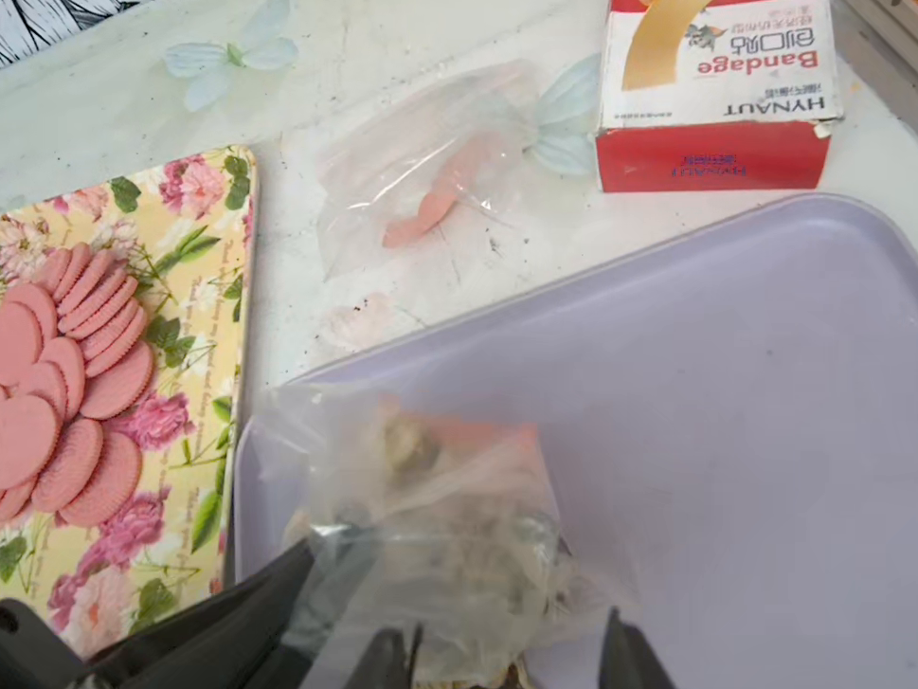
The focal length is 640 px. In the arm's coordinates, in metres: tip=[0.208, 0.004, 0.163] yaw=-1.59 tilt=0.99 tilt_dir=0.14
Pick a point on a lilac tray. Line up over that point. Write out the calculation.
Lilac tray: pixel (893, 480)
Where the gripper would land: (607, 664)
Error right in the image ≈ 0.110 m
Error up in the image ≈ 0.057 m
Image right, in the arm's axes = (cos(yaw), sin(yaw)) = (cos(-1.59), sin(-1.59)) = (-0.019, -1.000)
Image up, in the arm's axes = (-sin(yaw), cos(yaw)) = (1.000, -0.019)
Move = error right · image right + error up · image up = 0.110 · (-0.019, -1.000) + 0.057 · (1.000, -0.019) = (0.055, -0.111) m
New position = tip + move = (0.208, 0.004) + (0.055, -0.111) = (0.263, -0.107) m
Distance to move = √(0.055² + (-0.111)²) = 0.124 m
Lined up already (within 0.02 m)? 0.124 ≥ 0.02, so no
